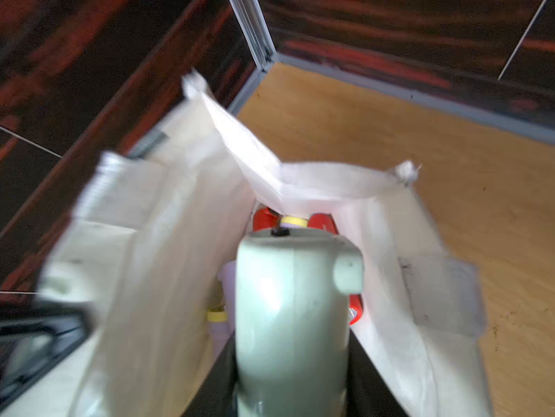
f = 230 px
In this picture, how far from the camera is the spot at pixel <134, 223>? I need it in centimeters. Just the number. 14.1
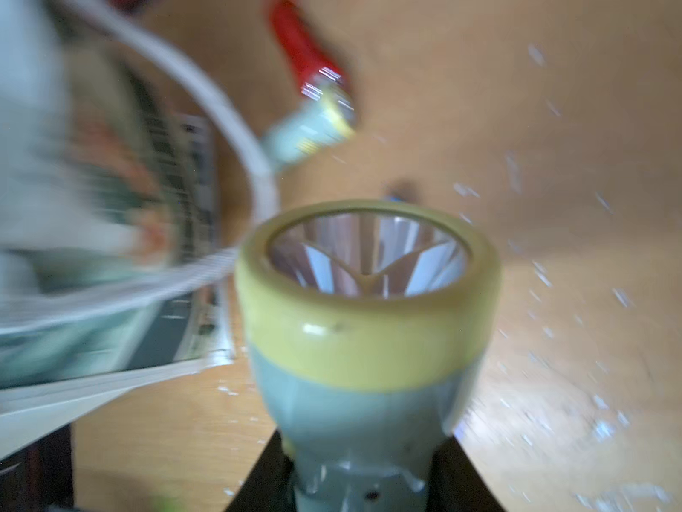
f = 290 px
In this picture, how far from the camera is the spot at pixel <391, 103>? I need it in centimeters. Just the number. 27.4
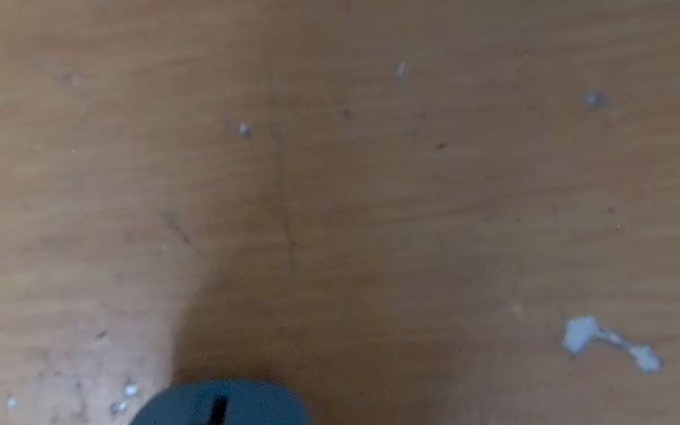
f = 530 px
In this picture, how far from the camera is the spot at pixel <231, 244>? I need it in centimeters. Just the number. 8.9
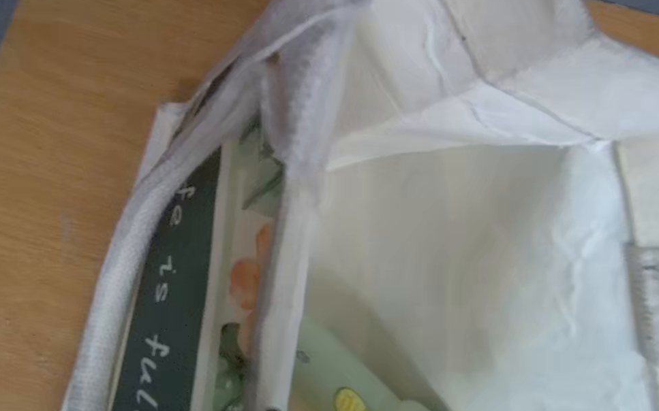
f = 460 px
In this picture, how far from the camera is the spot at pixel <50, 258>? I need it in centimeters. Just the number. 29.8
